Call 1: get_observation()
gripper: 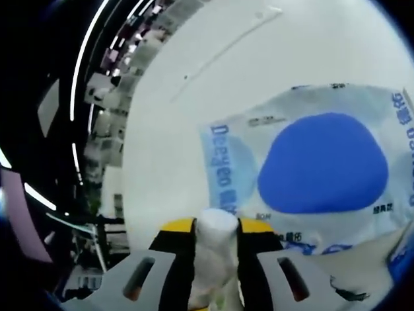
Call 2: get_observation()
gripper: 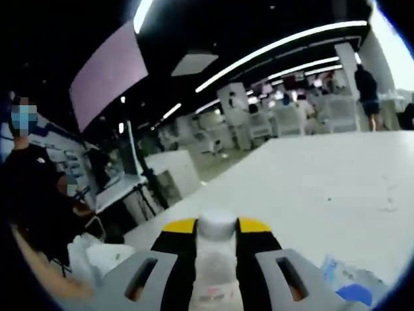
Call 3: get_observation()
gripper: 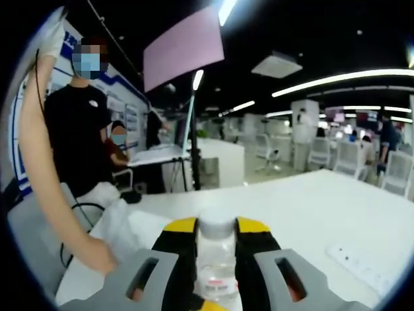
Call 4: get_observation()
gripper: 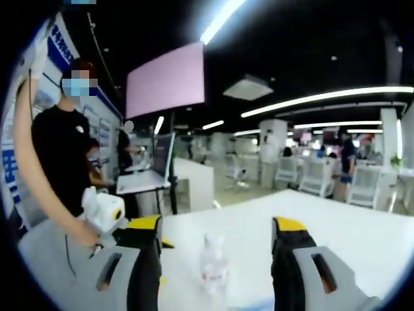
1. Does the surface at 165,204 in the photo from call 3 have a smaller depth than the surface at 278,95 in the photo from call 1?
nope
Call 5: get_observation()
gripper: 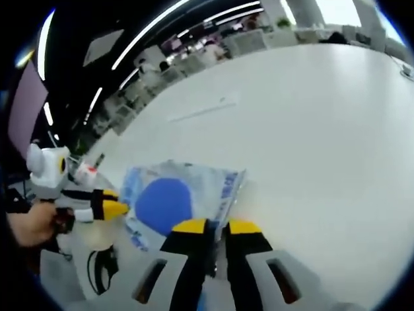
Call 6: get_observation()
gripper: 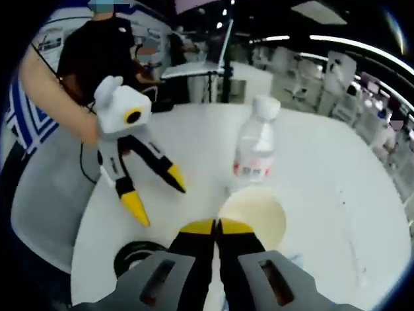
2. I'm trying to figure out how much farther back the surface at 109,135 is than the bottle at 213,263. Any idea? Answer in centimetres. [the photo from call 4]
316.2
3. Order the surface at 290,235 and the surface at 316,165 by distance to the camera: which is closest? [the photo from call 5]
surface at 290,235
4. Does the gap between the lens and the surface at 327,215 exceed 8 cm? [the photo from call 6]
yep
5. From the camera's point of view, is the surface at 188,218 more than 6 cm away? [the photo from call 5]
yep
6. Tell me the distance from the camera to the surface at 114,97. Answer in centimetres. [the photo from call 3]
222.3
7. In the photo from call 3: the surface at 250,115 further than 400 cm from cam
yep
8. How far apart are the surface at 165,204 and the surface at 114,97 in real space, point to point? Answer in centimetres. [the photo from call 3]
284.0
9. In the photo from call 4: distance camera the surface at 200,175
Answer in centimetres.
212.5
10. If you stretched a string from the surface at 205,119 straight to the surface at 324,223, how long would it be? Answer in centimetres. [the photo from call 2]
514.1
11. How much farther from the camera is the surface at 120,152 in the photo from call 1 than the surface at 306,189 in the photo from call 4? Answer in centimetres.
92.2
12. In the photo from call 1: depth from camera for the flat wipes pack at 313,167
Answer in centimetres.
7.7
